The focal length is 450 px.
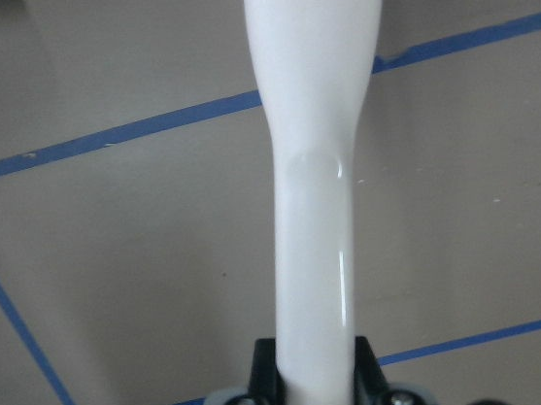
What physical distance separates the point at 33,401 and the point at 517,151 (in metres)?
0.433

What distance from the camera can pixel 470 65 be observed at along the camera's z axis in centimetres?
27.7

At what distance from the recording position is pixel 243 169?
0.302m

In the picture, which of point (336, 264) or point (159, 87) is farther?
point (159, 87)

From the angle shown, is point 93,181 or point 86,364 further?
point 86,364

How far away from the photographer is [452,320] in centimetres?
36.5

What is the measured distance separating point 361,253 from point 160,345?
6.98 inches

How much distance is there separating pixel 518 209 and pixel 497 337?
12.1cm

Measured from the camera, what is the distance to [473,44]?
27.1 centimetres

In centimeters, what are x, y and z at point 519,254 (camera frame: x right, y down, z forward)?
(18.9, 4.0, 33.9)

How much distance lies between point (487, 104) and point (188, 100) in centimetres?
19.0

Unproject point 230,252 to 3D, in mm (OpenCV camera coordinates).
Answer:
(-29, 36, 329)

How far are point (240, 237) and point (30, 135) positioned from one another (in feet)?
0.497

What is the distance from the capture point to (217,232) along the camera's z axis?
322 millimetres

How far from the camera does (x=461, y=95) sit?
0.285 metres

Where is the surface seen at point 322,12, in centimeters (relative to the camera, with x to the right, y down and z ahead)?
(1.5, -5.4, 12.8)

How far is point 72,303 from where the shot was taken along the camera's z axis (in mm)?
345

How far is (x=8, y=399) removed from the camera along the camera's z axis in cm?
38.7

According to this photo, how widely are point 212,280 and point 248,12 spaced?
0.765 ft

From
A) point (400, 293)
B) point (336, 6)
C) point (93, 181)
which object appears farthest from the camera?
point (400, 293)

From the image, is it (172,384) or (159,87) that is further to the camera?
(172,384)

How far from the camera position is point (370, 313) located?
0.359 metres

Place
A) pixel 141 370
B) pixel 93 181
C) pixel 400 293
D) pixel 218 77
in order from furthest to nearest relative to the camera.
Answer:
pixel 141 370 > pixel 400 293 > pixel 93 181 > pixel 218 77
